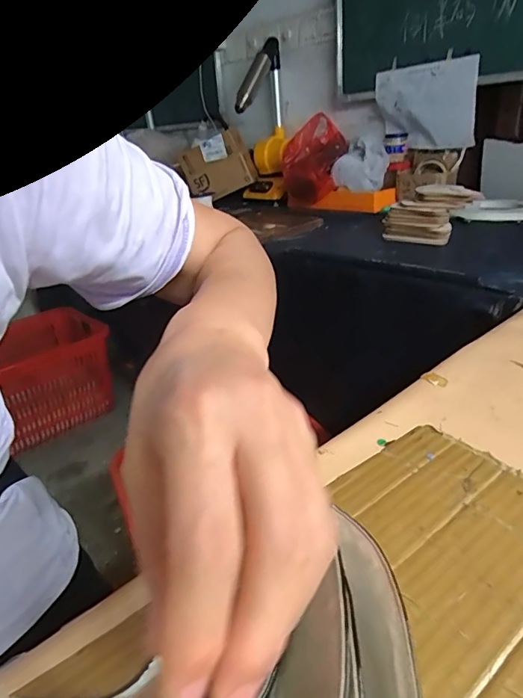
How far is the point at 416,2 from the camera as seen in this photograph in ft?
3.860

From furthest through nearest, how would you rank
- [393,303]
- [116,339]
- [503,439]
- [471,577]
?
1. [116,339]
2. [393,303]
3. [503,439]
4. [471,577]

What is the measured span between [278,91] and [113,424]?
139.9 centimetres

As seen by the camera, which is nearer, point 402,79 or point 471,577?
point 471,577

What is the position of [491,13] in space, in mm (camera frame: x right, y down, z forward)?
(525, -767, 1073)

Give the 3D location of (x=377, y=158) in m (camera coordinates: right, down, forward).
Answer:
(0.342, -0.562, 1.381)

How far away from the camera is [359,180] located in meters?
1.395

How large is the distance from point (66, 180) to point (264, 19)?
1724 mm

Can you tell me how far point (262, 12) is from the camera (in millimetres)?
1597

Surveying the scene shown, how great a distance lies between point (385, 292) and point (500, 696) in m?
0.658

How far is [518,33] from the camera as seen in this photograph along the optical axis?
3.439ft

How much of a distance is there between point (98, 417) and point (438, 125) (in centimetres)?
157.0

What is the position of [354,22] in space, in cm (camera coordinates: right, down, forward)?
(26.4, -92.7, 133.1)

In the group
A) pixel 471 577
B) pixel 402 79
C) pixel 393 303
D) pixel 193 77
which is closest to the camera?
pixel 471 577

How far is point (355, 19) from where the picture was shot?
132.5cm

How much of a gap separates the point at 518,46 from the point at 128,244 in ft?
3.878

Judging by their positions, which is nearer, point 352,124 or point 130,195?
point 130,195

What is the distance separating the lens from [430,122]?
127.3 centimetres

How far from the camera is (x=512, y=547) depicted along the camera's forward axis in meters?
0.267

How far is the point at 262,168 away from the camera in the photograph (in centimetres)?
166.7

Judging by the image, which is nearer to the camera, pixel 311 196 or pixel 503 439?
pixel 503 439

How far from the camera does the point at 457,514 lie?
293 mm

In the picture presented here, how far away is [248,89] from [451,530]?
152.4 centimetres
